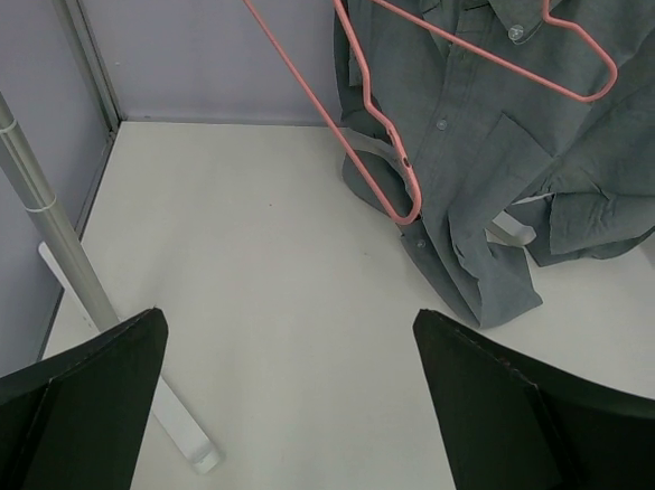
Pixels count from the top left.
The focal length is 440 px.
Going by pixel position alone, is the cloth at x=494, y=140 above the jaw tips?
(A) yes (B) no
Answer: (A) yes
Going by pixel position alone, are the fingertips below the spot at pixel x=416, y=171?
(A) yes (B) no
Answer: (A) yes
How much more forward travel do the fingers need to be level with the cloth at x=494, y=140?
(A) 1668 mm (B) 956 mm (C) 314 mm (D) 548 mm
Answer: (C) 314 mm
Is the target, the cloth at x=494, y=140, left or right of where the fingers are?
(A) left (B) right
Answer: (B) right
